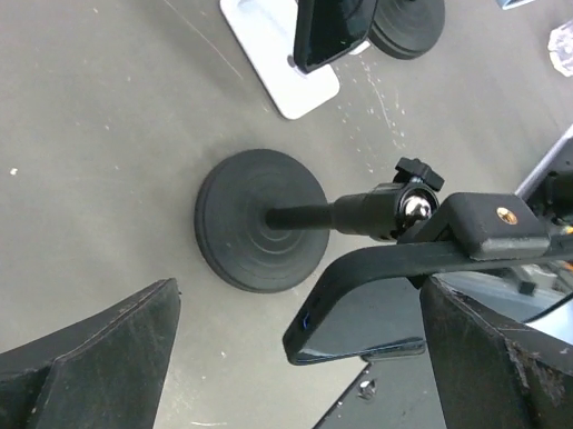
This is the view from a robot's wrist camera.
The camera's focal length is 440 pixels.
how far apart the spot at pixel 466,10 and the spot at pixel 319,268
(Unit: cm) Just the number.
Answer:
35
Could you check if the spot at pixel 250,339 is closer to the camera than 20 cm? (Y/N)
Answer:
N
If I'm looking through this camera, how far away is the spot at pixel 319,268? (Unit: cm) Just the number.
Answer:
36
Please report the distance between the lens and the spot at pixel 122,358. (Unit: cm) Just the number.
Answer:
10
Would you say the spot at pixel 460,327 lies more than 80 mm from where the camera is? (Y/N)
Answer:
Y
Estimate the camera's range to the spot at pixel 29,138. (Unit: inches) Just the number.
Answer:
11
